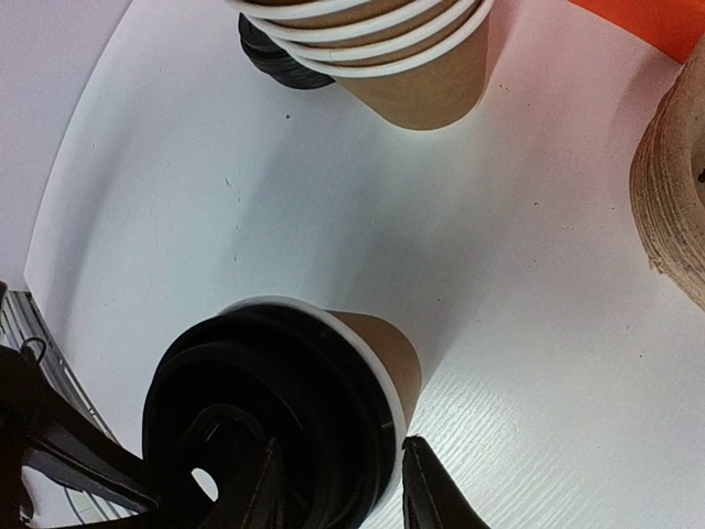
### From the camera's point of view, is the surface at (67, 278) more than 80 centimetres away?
no

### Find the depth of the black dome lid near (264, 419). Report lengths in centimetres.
9.6 centimetres

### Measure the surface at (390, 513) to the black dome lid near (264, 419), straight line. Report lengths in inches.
5.9 inches

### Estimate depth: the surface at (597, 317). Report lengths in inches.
6.1 inches

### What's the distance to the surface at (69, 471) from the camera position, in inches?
3.3 inches

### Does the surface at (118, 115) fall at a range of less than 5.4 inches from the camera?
no

